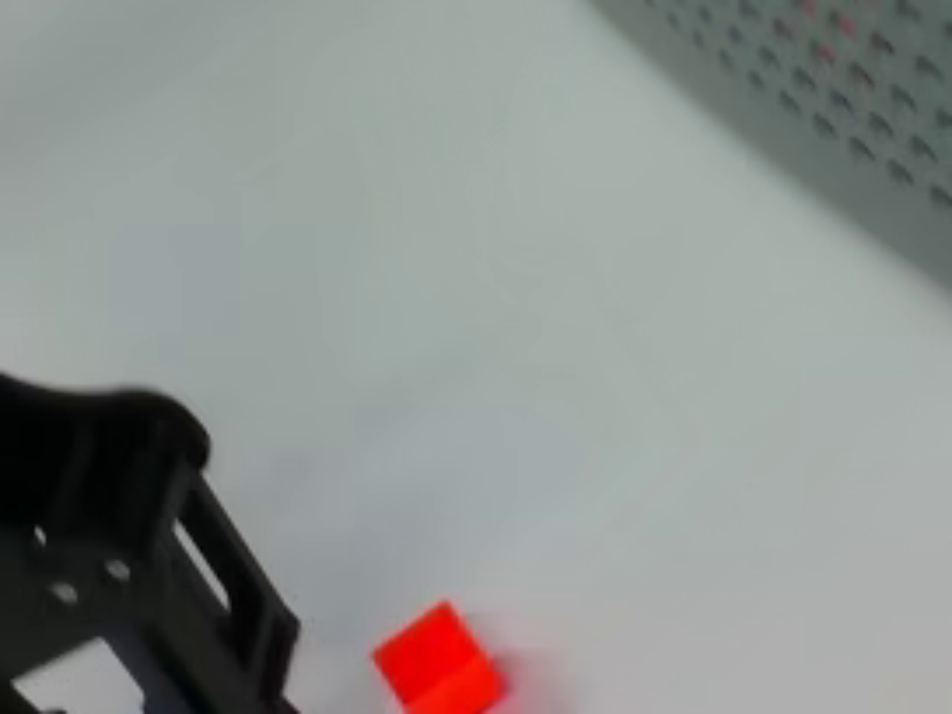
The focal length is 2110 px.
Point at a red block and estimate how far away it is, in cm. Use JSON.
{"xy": [442, 677], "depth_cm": 33.0}
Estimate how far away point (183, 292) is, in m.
0.462
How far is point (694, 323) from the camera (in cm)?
37.9
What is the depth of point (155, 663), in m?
0.285
